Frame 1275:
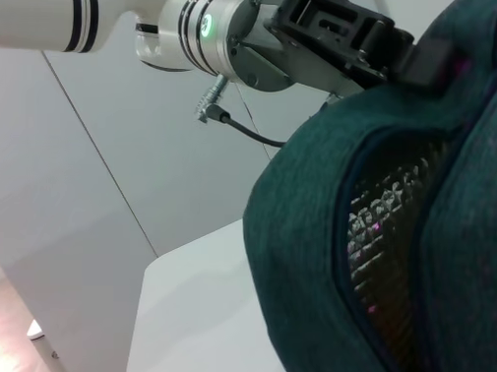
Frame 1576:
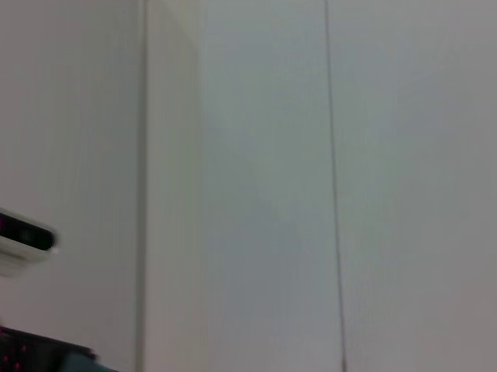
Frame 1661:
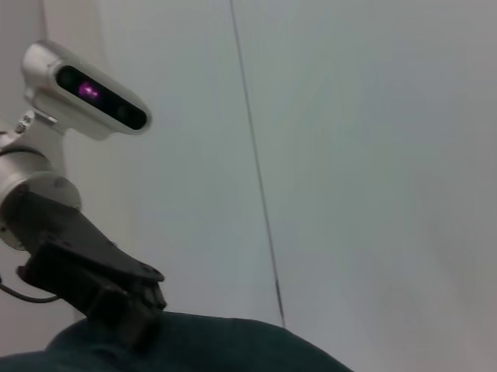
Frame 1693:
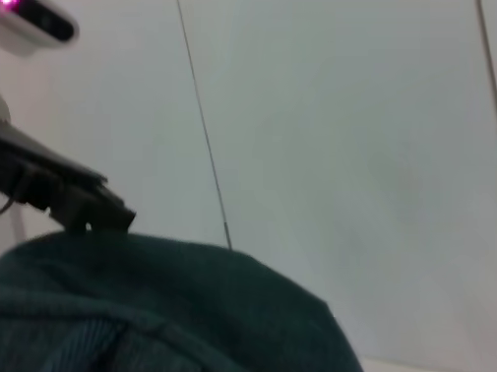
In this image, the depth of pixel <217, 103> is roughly 2.2 feet.
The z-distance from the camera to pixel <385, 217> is 1.8 feet.
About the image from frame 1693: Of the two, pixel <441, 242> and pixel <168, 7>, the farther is pixel <168, 7>.
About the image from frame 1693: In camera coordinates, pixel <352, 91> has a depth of 1.8 feet.
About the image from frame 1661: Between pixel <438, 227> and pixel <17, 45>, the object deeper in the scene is pixel <17, 45>.
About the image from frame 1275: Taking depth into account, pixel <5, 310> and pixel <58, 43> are 10.0 feet apart.
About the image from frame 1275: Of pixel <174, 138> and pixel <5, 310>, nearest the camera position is pixel <174, 138>.
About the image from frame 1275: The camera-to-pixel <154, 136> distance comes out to 4.8 feet.
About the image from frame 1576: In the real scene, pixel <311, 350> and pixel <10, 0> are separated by 3.6 feet, point to point.
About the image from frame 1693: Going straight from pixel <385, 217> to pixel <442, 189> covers 0.2 feet.
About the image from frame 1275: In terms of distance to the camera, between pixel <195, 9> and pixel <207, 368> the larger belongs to pixel <207, 368>.
